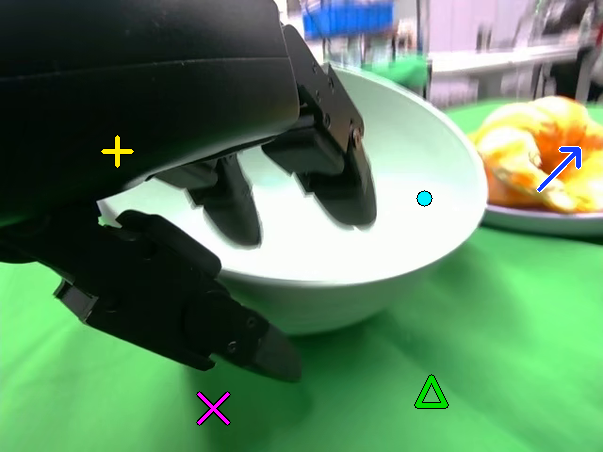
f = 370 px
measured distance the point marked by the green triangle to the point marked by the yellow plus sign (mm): 156
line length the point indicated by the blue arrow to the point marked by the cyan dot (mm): 122
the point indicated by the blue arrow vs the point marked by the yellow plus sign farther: point indicated by the blue arrow
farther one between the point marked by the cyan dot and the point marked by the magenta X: point marked by the cyan dot
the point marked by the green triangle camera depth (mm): 162
